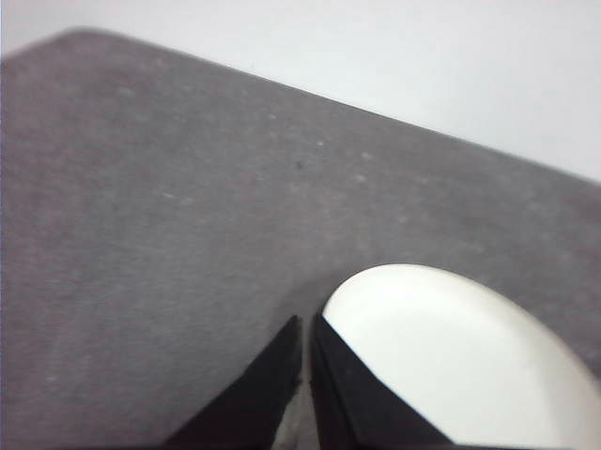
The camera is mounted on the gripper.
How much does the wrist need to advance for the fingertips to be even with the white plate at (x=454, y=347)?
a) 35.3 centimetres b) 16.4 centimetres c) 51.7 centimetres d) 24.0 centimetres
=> b)
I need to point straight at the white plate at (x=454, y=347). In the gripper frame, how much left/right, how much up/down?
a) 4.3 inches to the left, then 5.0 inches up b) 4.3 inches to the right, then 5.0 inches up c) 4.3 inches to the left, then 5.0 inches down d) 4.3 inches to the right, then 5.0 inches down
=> d)
